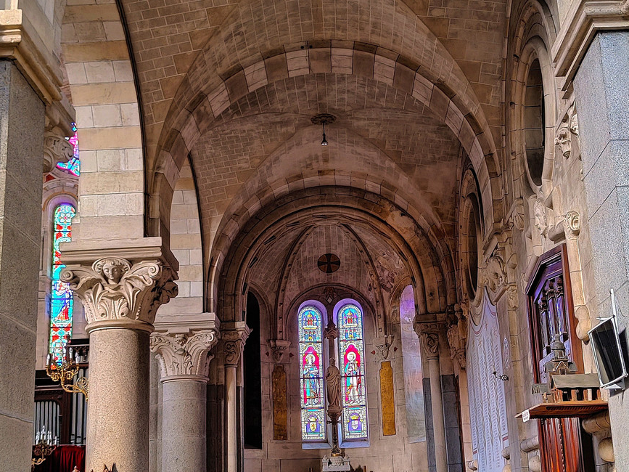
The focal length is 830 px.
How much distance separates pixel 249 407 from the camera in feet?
65.1

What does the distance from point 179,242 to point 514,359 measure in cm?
645

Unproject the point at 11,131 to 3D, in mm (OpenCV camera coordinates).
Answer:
(-1746, -599, 4832)

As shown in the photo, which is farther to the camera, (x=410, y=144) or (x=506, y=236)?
(x=410, y=144)

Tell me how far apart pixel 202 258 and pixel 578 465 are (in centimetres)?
833

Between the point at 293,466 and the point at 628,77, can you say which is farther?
the point at 293,466

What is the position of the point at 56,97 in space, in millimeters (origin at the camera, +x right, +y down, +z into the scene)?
(-1688, -903, 5487)

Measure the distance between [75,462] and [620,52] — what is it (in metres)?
12.8

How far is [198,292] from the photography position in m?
13.4

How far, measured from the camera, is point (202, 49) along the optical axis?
966 centimetres

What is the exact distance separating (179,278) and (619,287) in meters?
9.86

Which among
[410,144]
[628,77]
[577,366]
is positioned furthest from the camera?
[410,144]

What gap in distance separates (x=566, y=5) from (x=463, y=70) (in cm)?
500

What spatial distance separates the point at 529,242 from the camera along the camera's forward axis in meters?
8.40

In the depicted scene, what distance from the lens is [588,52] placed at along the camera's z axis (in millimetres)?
4766

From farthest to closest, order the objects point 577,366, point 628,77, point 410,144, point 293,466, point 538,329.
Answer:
point 293,466
point 410,144
point 538,329
point 577,366
point 628,77

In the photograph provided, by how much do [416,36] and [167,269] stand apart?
411cm

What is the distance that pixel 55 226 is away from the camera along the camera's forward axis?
59.2 ft

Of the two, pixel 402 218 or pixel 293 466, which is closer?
pixel 402 218

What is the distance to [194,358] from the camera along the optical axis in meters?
12.9

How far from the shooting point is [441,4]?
31.5 feet

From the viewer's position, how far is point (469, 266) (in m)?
13.2

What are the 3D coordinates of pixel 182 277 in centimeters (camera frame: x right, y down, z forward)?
(-214, 68, 1346)
